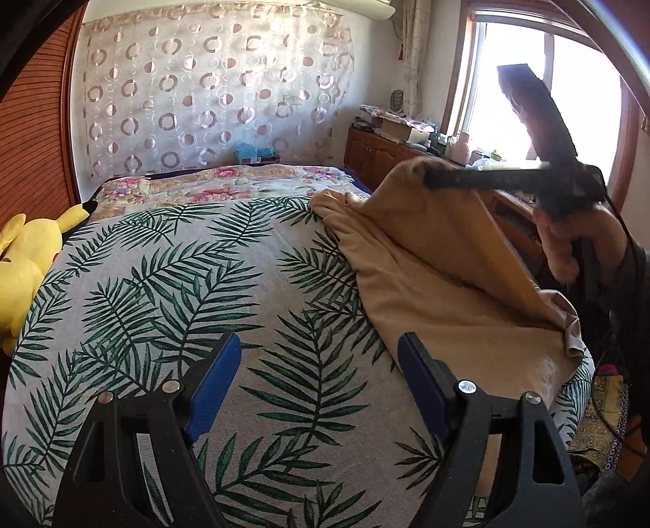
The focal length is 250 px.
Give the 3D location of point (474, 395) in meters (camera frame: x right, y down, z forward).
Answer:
(0.049, 0.039, 0.061)

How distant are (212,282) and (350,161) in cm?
211.4

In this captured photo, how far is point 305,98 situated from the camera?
5.314ft

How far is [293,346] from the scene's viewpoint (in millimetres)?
165

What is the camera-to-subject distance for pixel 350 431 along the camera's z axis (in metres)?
0.122

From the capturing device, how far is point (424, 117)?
1.618 m

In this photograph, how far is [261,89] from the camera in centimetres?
146.3

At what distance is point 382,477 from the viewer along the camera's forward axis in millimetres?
100

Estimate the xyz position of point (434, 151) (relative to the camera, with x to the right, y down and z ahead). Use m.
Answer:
(0.803, -0.843, 1.469)

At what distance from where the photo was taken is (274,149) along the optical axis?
180.1cm

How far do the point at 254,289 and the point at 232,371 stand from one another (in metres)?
0.107

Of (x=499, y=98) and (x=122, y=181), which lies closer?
(x=122, y=181)

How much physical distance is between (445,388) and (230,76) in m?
2.009

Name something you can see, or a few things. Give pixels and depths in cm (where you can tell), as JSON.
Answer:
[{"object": "wooden cabinet", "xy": [382, 159], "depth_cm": 169.7}, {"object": "yellow plush toy", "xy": [24, 260]}, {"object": "beige garment", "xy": [439, 276], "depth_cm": 22.8}, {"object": "palm-leaf cover", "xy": [170, 284], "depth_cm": 18.8}, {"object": "floral quilt", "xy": [228, 187], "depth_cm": 102.8}]

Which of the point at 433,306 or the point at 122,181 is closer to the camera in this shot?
the point at 433,306

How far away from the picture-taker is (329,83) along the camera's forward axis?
1.587 meters

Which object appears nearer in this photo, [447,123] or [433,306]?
[433,306]

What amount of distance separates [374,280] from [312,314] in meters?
0.059
